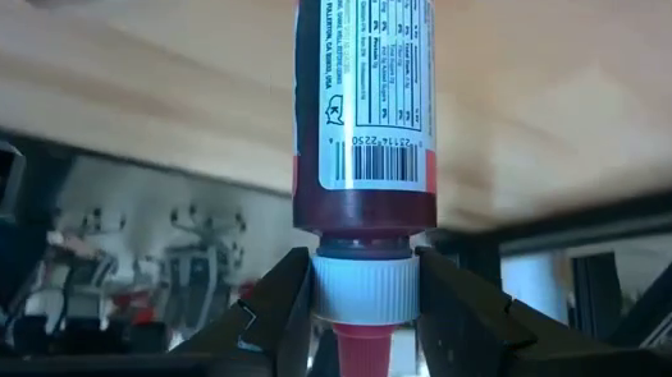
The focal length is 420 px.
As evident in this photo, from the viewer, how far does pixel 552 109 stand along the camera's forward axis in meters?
0.210

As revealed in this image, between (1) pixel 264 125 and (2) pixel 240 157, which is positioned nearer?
(1) pixel 264 125

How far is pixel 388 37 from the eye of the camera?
0.088 m

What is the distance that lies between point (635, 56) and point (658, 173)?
148 mm

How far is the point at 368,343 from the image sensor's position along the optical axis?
8.9 centimetres

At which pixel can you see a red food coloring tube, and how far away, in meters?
(361,114), 0.086 meters

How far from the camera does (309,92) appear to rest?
91 mm

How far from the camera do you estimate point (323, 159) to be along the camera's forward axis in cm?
8.7

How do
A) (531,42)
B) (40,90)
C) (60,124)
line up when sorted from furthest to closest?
(60,124) → (40,90) → (531,42)

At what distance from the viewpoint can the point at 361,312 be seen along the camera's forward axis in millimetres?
85

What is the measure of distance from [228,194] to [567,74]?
26.3 centimetres

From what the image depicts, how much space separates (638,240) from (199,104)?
1.143 feet

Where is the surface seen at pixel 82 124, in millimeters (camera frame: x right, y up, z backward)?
(-151, 38, -246)

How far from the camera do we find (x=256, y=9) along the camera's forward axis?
0.155 m

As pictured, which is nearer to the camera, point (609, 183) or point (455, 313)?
point (455, 313)

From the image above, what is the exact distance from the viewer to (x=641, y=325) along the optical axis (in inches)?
11.60

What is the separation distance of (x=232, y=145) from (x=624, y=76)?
0.208m

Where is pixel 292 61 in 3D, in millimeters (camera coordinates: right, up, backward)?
(-19, 55, -183)
